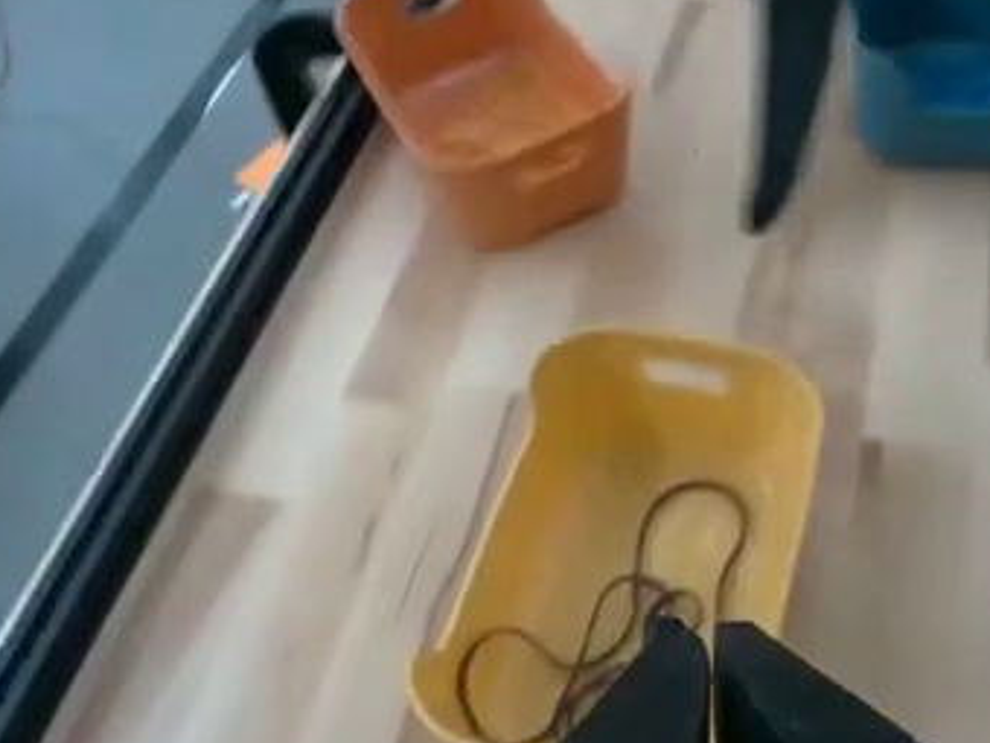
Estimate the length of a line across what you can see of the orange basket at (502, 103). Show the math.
Actual size ≈ 9.9 cm
Edges: (407, 146), (574, 39)
Apparent size = √((574 - 407)² + (146 - 39)²) = 198 px
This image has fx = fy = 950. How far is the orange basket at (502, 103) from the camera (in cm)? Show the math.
Depth = focal length · actual size / apparent size = 950 · 9.9 / 198 = 47.5 cm
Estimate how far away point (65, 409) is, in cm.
155.8
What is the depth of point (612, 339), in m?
0.333
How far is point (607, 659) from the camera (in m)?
0.330
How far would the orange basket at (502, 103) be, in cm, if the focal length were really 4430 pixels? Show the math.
Depth = focal length · actual size / apparent size = 4430 · 9.9 / 198 = 221.5 cm
